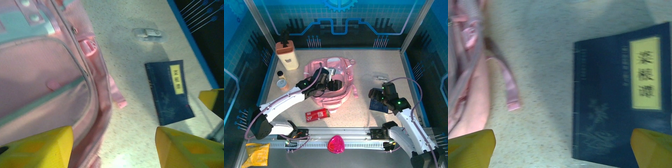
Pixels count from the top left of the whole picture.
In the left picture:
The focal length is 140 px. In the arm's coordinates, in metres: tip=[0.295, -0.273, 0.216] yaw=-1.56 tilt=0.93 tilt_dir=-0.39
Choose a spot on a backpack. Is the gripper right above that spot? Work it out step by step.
Backpack: pixel (42, 77)
Spot straight below the gripper: (66, 133)
Gap right in the image ≈ -0.056 m
Gap up in the image ≈ 0.080 m
Image right, in the arm's axes = (cos(yaw), sin(yaw)) = (cos(-1.56), sin(-1.56)) = (0.011, -1.000)
Image up, in the arm's axes = (-sin(yaw), cos(yaw)) = (1.000, 0.011)
Move = gap right × image right + gap up × image up = -0.056 × (0.011, -1.000) + 0.080 × (1.000, 0.011) = (0.079, 0.057) m
Target = tip + move = (0.295, -0.273) + (0.079, 0.057) = (0.374, -0.216) m
Distance to move = √(0.079² + 0.057²) = 0.097 m
Lined up (within 0.02 m)? 0.097 ≥ 0.02, so no
